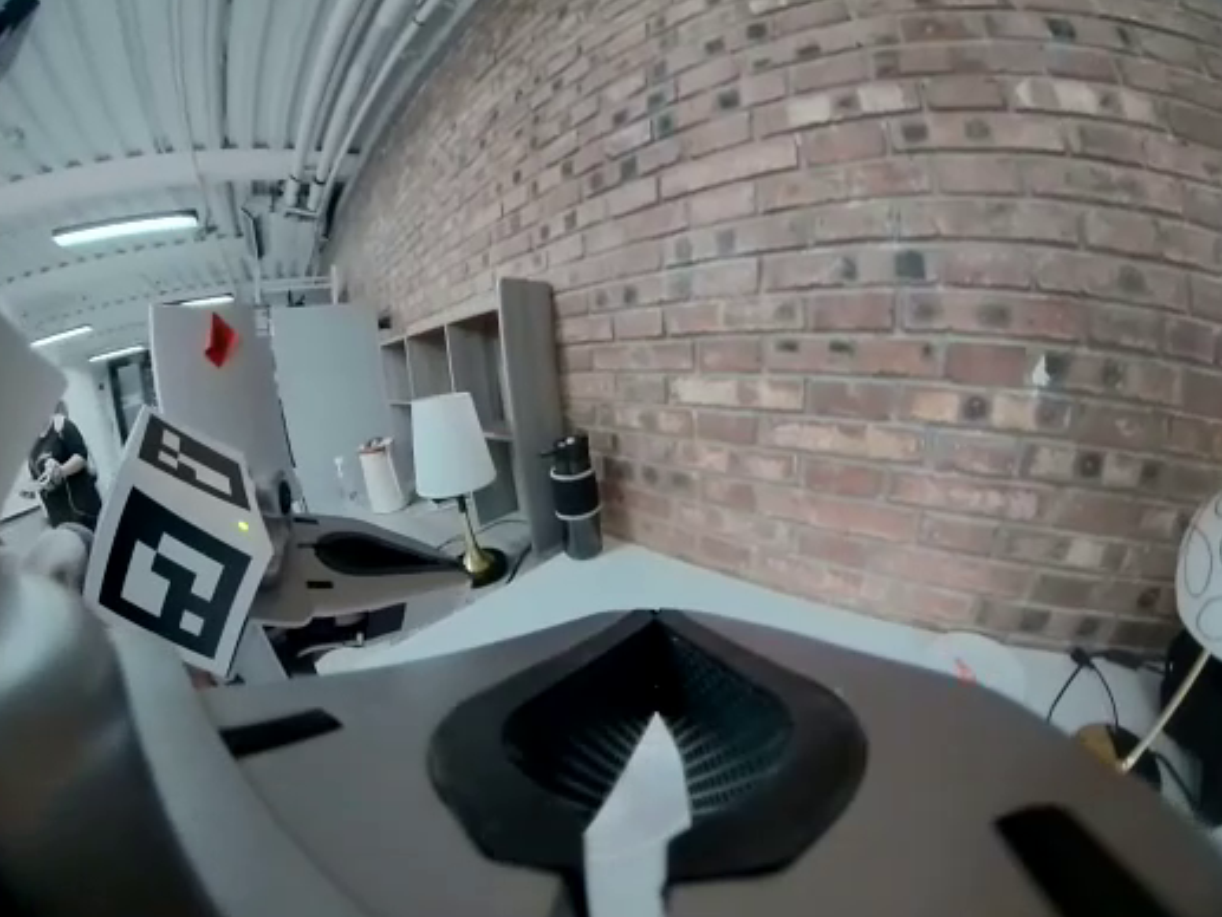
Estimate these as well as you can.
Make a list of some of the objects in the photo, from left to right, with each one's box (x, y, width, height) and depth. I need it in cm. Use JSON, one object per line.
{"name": "gray cubby shelf", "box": [381, 279, 182, 276], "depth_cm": 66.8}
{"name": "white table lamp", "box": [411, 392, 95, 194], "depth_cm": 59.6}
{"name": "black cylindrical bottle", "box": [546, 433, 57, 127], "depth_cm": 66.5}

